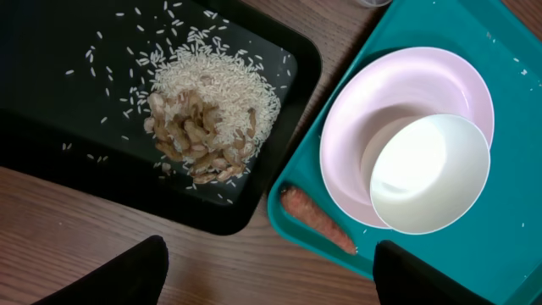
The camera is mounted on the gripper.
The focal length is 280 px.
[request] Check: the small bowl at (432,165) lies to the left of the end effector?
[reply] no
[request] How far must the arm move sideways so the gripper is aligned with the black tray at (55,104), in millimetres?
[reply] 185 millimetres left
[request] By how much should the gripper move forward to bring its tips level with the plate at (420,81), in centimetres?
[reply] 20.2 centimetres
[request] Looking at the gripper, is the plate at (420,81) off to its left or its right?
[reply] right
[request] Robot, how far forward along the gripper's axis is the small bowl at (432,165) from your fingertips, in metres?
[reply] 0.188 metres
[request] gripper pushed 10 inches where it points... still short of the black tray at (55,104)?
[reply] no
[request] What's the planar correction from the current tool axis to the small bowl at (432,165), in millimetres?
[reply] 173 millimetres right / 69 millimetres down
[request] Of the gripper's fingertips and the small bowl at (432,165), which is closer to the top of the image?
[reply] the small bowl at (432,165)
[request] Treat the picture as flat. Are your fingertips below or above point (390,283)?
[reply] above
